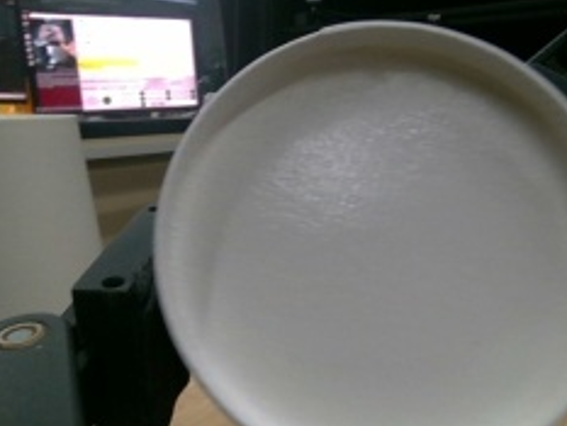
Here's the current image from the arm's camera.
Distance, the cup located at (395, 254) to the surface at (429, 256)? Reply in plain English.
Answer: Approximately 0.005 meters.
